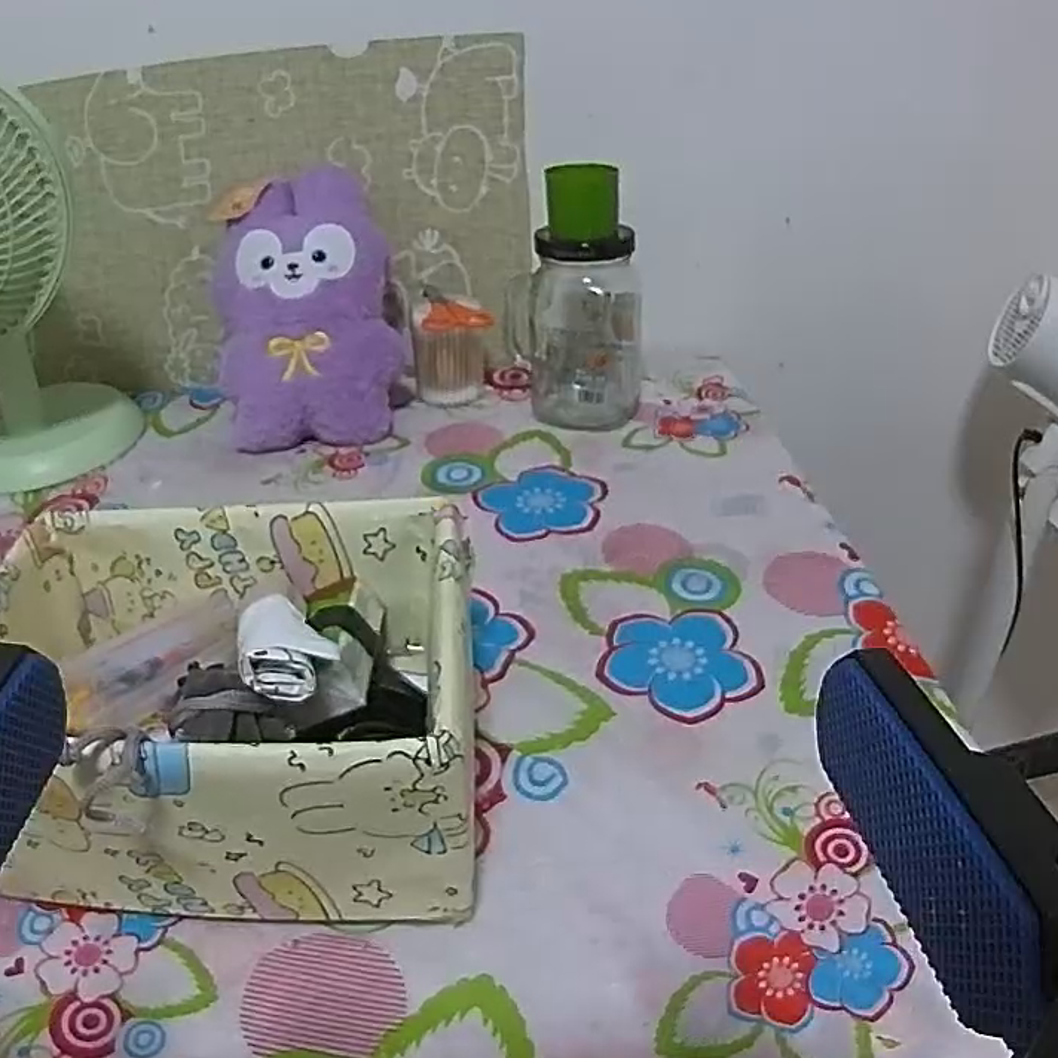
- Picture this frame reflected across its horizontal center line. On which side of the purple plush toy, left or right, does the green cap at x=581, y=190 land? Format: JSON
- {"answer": "right"}
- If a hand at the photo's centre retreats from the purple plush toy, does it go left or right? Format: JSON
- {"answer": "right"}
